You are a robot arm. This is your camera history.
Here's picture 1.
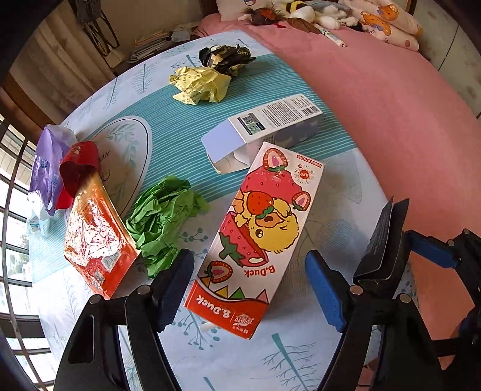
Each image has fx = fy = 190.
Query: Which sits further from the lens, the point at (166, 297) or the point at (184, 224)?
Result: The point at (184, 224)
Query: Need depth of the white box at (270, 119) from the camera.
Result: Around 0.148 m
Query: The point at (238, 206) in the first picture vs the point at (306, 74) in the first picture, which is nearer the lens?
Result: The point at (238, 206) in the first picture
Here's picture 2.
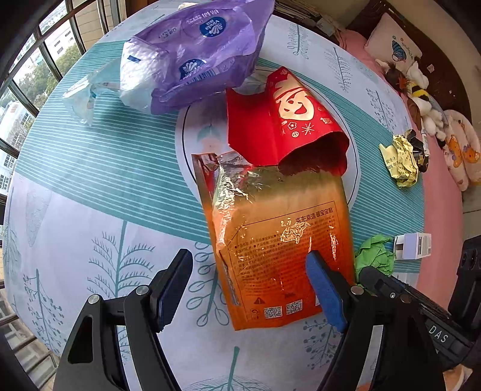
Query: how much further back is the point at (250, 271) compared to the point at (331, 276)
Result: Around 0.036 m
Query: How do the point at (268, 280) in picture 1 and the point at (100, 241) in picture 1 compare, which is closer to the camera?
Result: The point at (268, 280) in picture 1
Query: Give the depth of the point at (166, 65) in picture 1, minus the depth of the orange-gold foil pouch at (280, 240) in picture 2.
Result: 0.144 m
